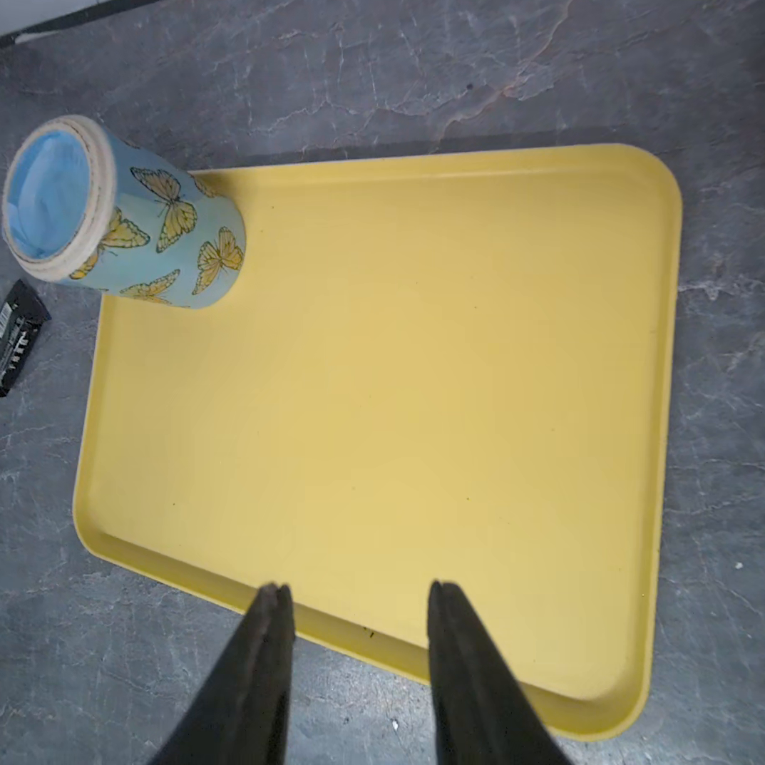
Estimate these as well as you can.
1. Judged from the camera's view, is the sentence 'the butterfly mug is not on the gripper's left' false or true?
false
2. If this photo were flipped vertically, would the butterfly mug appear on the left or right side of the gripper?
left
